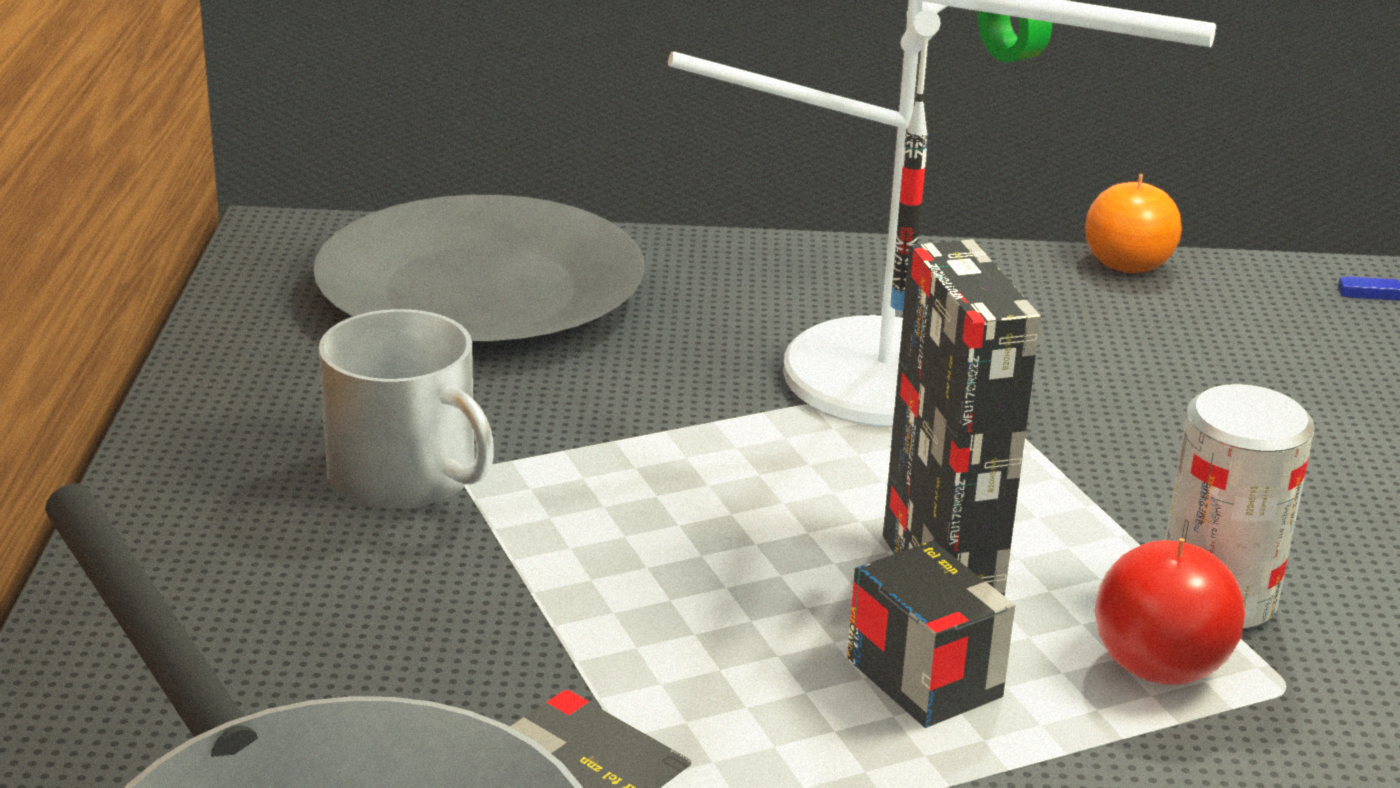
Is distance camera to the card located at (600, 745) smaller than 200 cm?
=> yes
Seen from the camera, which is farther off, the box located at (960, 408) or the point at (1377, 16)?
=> the point at (1377, 16)
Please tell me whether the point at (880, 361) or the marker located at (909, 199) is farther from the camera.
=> the point at (880, 361)
